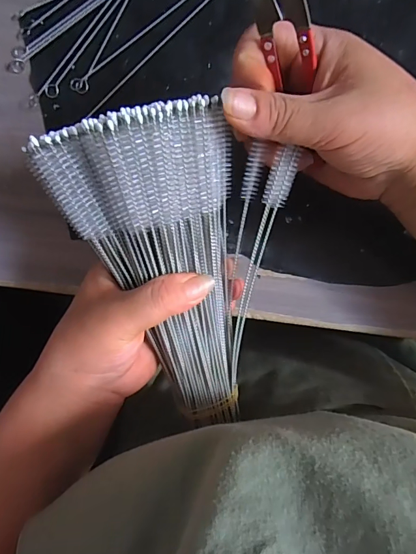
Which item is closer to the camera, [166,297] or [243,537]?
[243,537]

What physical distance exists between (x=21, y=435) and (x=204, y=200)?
0.563 ft

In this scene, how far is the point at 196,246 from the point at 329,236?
4.17 inches

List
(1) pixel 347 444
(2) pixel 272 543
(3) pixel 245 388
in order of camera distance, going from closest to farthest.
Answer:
(2) pixel 272 543
(1) pixel 347 444
(3) pixel 245 388

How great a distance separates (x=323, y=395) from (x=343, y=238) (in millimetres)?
116

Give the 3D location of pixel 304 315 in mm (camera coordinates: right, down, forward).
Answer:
(69, 28, 285)

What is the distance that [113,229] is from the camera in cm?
21.5

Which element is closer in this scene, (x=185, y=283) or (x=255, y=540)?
(x=255, y=540)

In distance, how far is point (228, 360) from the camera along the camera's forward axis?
26.8cm

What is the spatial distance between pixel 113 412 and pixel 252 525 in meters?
0.148

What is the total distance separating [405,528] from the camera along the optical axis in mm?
130

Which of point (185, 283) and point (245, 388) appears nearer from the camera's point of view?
point (185, 283)

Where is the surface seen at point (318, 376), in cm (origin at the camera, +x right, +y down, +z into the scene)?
(8.6, 7.7, 30.8)

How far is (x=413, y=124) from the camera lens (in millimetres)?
184

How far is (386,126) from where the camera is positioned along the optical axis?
18.3 centimetres

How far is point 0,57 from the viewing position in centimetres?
32.5

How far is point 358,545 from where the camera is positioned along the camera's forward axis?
0.130 m

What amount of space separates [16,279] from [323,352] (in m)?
0.262

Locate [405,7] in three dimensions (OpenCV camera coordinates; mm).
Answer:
(140, -191, 280)

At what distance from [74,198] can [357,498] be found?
18.2 centimetres

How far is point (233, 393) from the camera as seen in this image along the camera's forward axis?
0.280 meters

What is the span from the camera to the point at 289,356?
1.111ft

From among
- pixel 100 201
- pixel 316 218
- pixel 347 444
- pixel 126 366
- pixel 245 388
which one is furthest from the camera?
pixel 245 388
